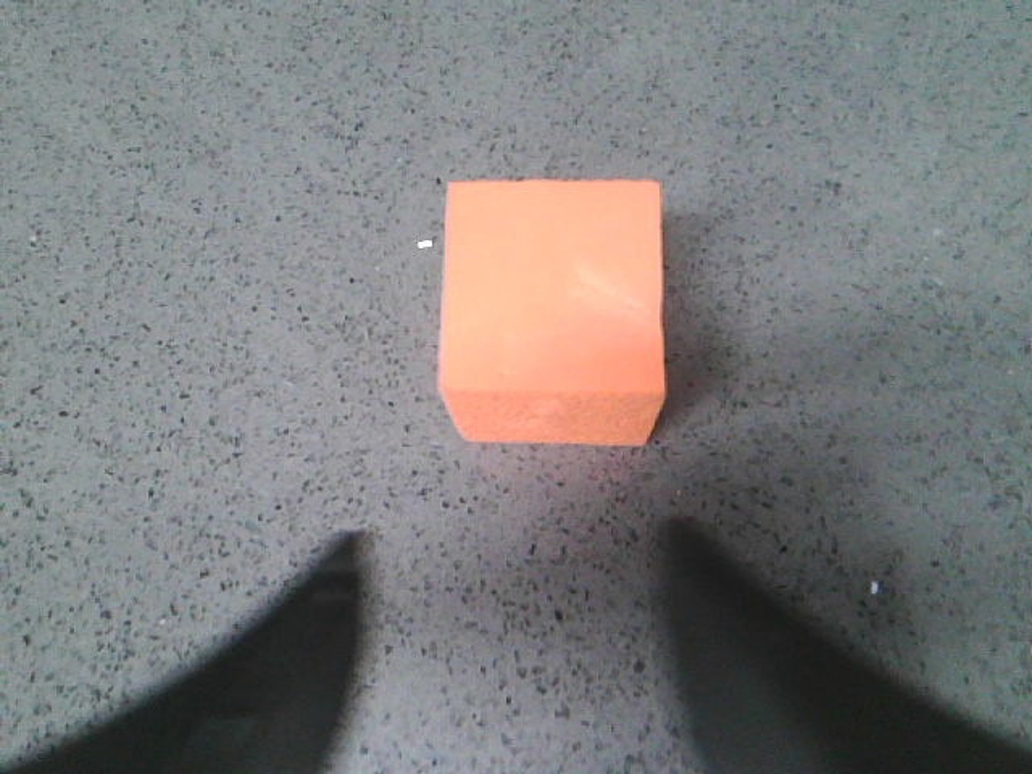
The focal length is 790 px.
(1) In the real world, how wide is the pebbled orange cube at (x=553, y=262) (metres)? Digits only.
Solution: 0.058
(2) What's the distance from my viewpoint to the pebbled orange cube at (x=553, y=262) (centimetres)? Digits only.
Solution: 21.5
